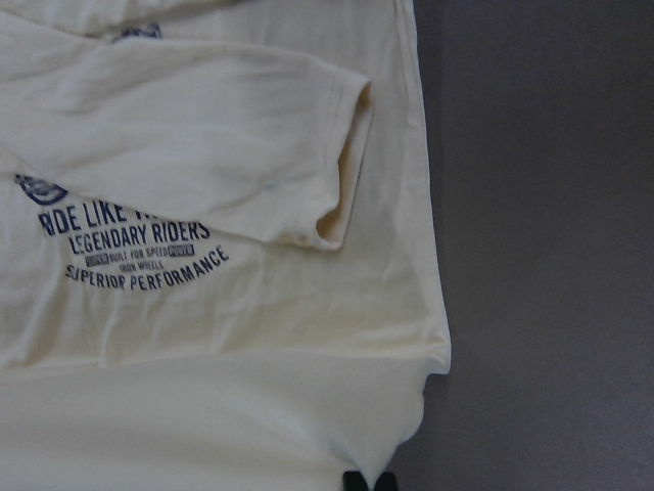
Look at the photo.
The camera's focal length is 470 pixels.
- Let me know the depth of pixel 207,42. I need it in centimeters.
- 26.0 centimeters
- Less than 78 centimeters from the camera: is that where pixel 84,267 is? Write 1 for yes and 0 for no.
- 1
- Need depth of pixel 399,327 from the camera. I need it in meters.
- 0.270 meters
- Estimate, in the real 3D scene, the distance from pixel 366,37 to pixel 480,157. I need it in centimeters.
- 8.3 centimeters
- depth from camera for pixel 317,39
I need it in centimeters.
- 24.2 centimeters
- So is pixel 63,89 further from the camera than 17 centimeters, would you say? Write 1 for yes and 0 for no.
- 1
